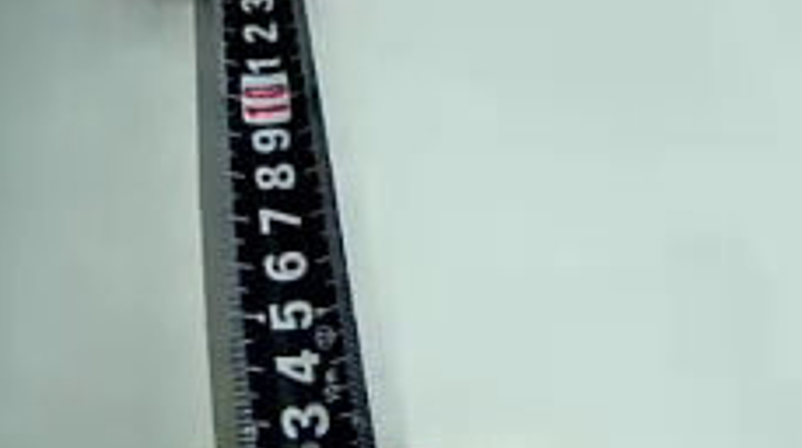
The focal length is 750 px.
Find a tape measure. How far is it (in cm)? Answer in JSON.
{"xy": [292, 334], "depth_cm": 13.0}
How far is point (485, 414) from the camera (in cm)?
13.3
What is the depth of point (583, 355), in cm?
13.9
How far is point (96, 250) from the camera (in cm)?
15.5
